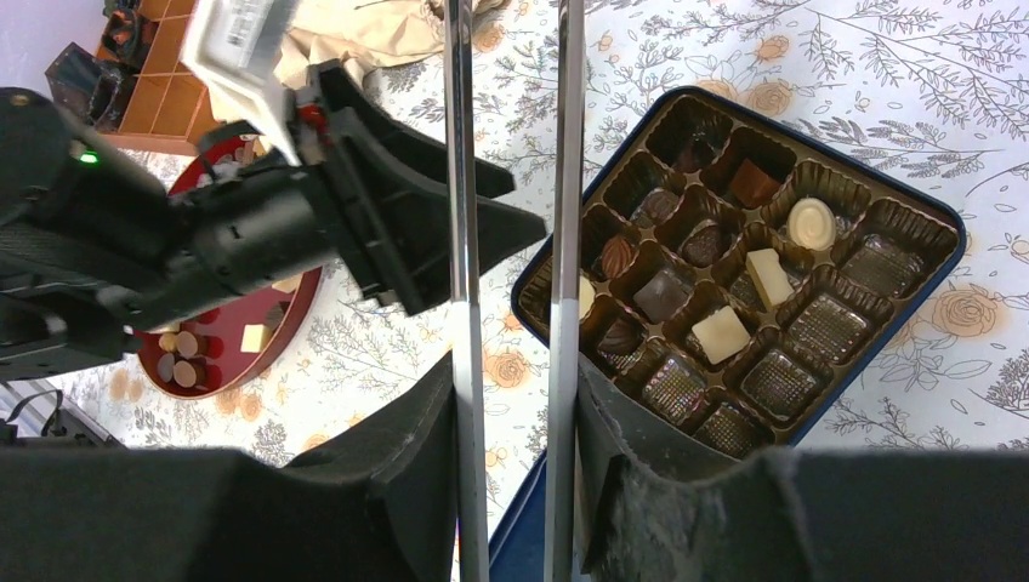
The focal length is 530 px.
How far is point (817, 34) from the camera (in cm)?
34.9
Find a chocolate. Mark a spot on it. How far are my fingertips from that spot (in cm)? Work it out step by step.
Where the fingertips would meet: at (516, 361), depth ≈ 14.9 cm
Chocolate: at (751, 187), depth ≈ 31.4 cm
Ahead = object depth - fingertip depth = 31.4 - 14.9 = 16.5 cm
Right of the fingertips ≈ 14.0 cm
Down from the fingertips ≈ -8.4 cm
Distance = sqrt(ahead^2 + right^2 + down^2) = sqrt(16.5^2 + 14.0^2 + (-8.4)^2) = 23.2 cm
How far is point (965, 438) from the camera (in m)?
0.268
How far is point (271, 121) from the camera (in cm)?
20.8
